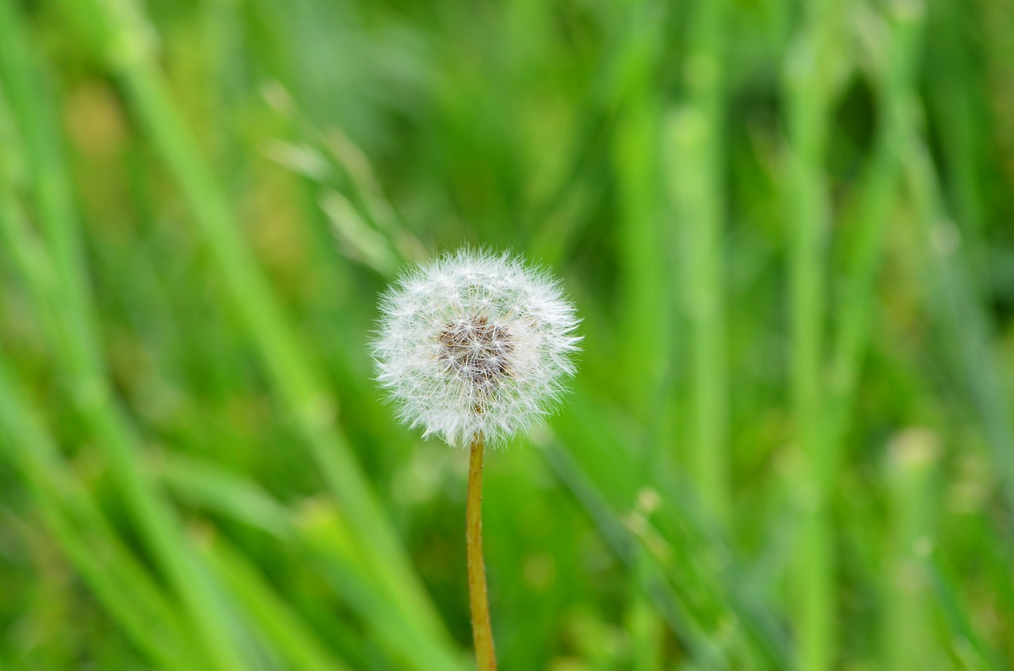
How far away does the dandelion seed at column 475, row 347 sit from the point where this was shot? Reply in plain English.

About 30.8 centimetres.

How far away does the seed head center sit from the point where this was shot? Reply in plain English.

About 30.9 centimetres.

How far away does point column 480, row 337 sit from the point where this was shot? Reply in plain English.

About 31.1 centimetres.

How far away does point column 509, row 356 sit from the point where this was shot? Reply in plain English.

About 30.9 centimetres.

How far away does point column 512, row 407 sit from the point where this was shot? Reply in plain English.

About 31.3 centimetres.

